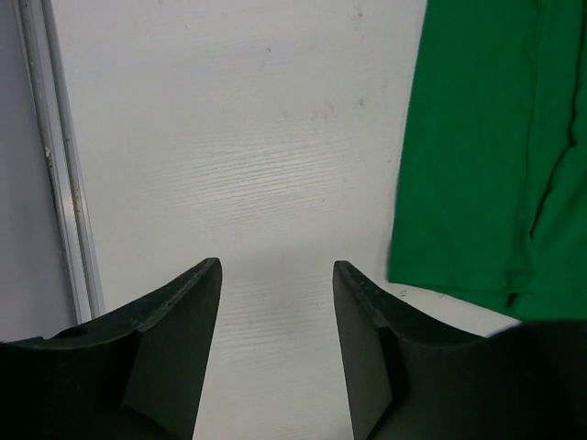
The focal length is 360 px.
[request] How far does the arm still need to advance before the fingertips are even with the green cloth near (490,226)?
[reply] It's 139 millimeters.
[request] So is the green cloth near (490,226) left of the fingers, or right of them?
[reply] That's right.
